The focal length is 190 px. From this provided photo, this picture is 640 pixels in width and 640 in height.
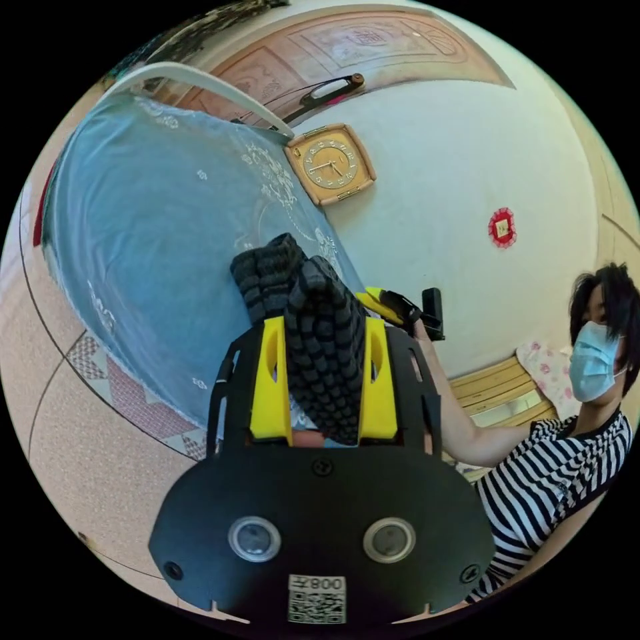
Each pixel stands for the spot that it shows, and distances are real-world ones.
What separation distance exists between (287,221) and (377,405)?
0.518 m

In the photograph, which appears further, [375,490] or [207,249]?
[207,249]

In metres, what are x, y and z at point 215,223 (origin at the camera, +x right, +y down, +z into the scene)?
(-0.164, -0.156, 0.230)

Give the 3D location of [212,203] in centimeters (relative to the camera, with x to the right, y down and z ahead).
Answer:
(-17.8, -19.7, 23.0)

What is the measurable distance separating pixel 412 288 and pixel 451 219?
467 millimetres

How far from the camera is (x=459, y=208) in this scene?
70.8cm

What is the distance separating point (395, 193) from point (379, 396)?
3.383 feet

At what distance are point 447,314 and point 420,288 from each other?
31.2 cm

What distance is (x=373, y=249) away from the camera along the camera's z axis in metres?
0.958

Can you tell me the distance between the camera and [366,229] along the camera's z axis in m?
0.898

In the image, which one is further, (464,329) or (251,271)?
(464,329)

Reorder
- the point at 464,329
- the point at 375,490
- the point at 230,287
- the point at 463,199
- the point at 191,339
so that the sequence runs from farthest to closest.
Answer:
the point at 464,329, the point at 463,199, the point at 230,287, the point at 191,339, the point at 375,490

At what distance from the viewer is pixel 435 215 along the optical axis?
0.770m

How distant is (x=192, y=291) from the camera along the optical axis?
18.3cm

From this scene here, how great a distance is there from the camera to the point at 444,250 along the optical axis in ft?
2.866

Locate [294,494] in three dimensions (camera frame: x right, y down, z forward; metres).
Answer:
(-0.008, 0.047, 0.040)

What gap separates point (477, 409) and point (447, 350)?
0.634 m

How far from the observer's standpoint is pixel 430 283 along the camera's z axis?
101.3 cm

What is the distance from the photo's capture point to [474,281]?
93.3 cm

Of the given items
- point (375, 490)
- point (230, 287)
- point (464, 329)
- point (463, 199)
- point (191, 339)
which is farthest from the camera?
point (464, 329)

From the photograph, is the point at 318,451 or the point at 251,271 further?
the point at 251,271

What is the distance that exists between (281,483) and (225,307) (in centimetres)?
22.4

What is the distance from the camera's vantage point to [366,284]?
3.549ft
